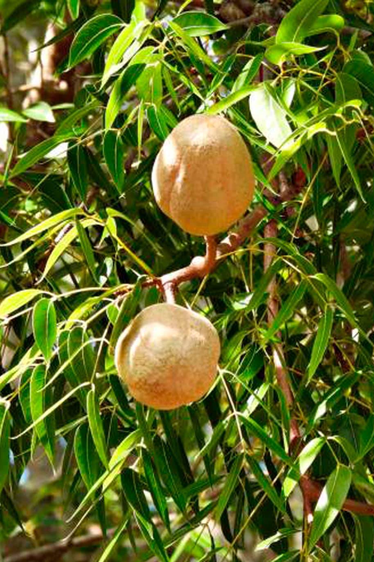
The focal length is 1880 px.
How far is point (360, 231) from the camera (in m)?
1.70
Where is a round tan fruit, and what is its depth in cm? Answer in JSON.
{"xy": [203, 175], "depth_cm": 123.6}
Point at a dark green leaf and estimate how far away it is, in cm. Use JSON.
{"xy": [330, 502], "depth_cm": 134.2}
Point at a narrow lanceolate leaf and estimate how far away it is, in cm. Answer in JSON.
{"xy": [40, 409], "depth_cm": 141.8}
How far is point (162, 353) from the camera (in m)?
1.23
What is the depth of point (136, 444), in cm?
143.3
